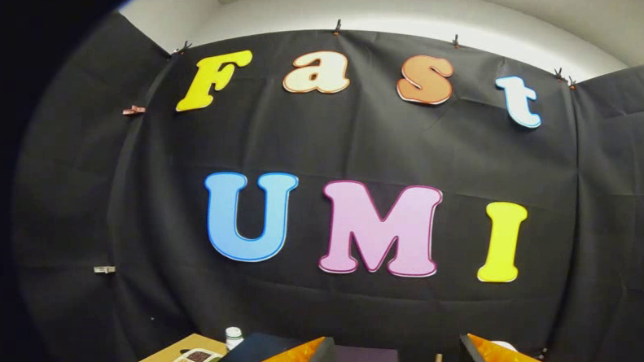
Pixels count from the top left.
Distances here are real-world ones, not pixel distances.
measured distance point [349, 227] to point [611, 146] ... 1.045 meters
point [516, 284] → point [553, 216] length ... 0.321 meters
distance camera to point [611, 146] ... 0.538 meters
point [558, 273] depth ... 0.624 meters
point [352, 307] to point [440, 332] dist ... 0.310 meters
point [352, 307] range from camera ... 0.728 meters
